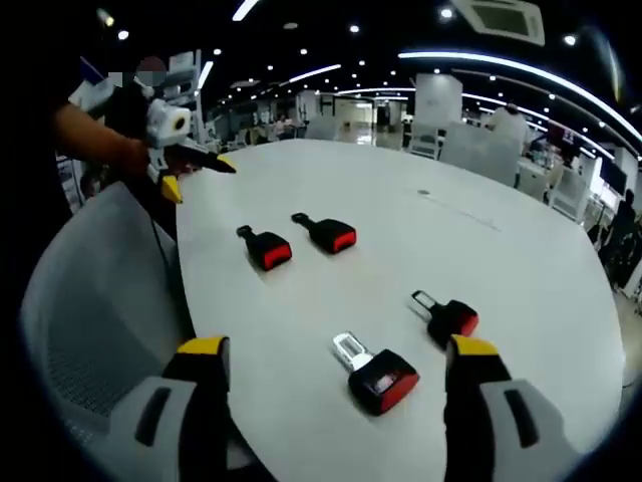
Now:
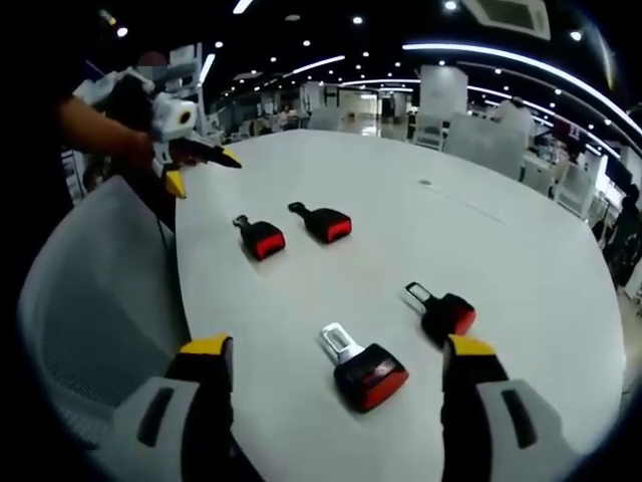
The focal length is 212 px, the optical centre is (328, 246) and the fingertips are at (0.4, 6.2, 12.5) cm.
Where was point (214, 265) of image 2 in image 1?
[219, 275]
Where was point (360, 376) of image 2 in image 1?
[374, 380]
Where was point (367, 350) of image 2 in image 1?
[379, 356]
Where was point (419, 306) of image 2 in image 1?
[425, 313]
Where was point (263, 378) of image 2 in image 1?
[276, 386]
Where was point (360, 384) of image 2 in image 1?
[375, 388]
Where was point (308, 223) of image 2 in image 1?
[313, 234]
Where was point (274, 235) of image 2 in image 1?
[280, 246]
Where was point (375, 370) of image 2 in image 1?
[388, 374]
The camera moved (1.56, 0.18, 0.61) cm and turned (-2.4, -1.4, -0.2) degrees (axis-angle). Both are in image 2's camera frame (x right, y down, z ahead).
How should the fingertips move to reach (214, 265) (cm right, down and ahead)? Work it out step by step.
Match in image 1: (219, 275)
Lens distortion: too large to triangulate
Depth ≈ 28.4 cm
Right of the camera ≈ -17.0 cm
Down from the camera ≈ 2.9 cm
From the fingertips = (right, down, depth) - fingertips = (-17.0, 2.9, 28.4) - (0.4, 6.2, 12.5) = (-17.4, -3.3, 15.9) cm
Between the fingers? no
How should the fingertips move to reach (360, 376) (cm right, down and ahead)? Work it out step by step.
Match in image 1: (374, 380)
Lens distortion: too large to triangulate
Depth ≈ 13.7 cm
Right of the camera ≈ 2.4 cm
Down from the camera ≈ 9.8 cm
From the fingertips = (right, down, depth) - fingertips = (2.4, 9.8, 13.7) - (0.4, 6.2, 12.5) = (2.0, 3.6, 1.2) cm
Between the fingers? no
